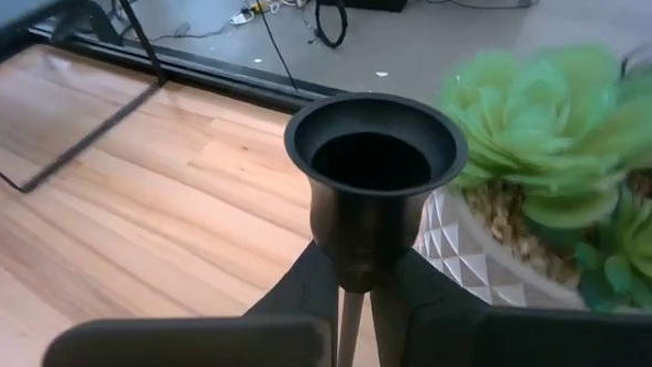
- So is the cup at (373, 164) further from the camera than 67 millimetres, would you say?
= yes
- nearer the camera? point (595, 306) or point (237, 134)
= point (595, 306)
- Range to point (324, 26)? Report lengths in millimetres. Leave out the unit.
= 2164
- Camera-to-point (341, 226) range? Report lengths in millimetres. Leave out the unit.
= 75
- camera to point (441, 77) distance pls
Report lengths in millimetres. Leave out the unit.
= 1802
